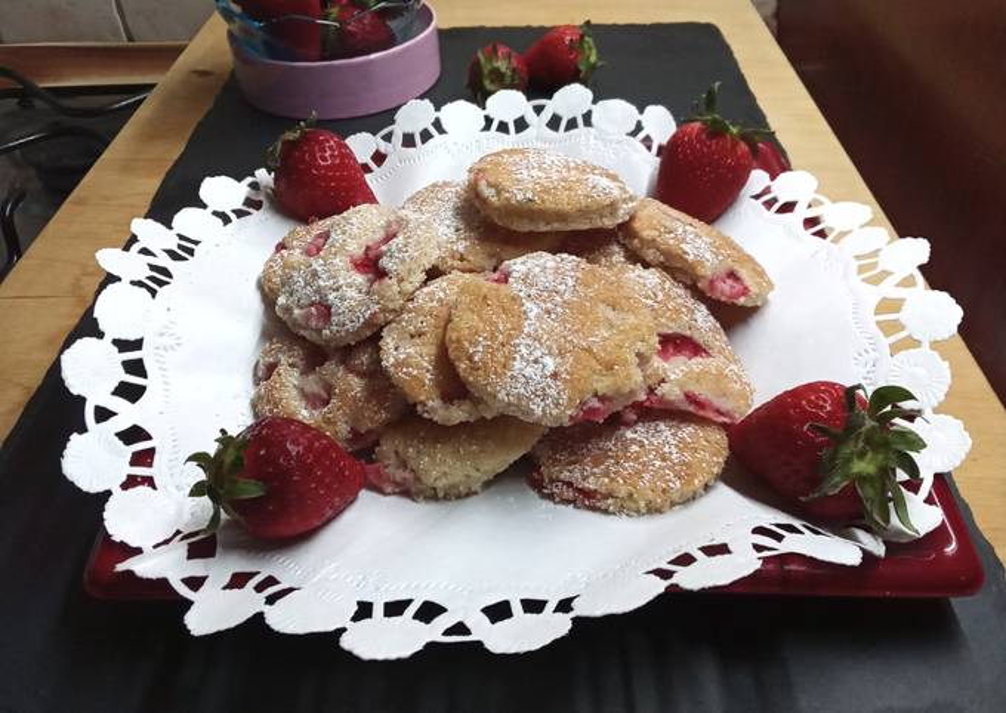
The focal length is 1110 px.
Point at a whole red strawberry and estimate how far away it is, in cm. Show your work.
Pixel: (833, 450)
Endpoints: (730, 429), (917, 468)
Apparent size = √((917 − 730)² + (468 − 429)²) = 191 px
Physical size ≈ 5.6 cm
Distance from the camera = focal length × physical size ÷ apparent size = 1110 × 5.6 ÷ 191 = 32.5 cm
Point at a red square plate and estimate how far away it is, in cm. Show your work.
Pixel: (780, 571)
Endpoints: (85, 579), (980, 564)
Apparent size = √((980 − 85)² + (579 − 564)²) = 895 px
Physical size ≈ 25.7 cm
Distance from the camera = focal length × physical size ÷ apparent size = 1110 × 25.7 ÷ 895 = 31.9 cm
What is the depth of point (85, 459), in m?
0.34
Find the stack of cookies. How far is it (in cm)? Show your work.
Pixel: (515, 336)
Endpoints: (275, 309), (733, 354)
Apparent size = √((733 − 275)² + (354 − 309)²) = 460 px
Physical size ≈ 15.0 cm
Distance from the camera = focal length × physical size ÷ apparent size = 1110 × 15.0 ÷ 460 = 36.2 cm
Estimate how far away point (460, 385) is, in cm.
34.8
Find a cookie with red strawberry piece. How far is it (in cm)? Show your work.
Pixel: (551, 340)
Endpoints: (447, 326), (654, 352)
Apparent size = √((654 − 447)² + (352 − 326)²) = 209 px
Physical size ≈ 6.5 cm
Distance from the camera = focal length × physical size ÷ apparent size = 1110 × 6.5 ÷ 209 = 34.5 cm
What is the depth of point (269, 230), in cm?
44.6
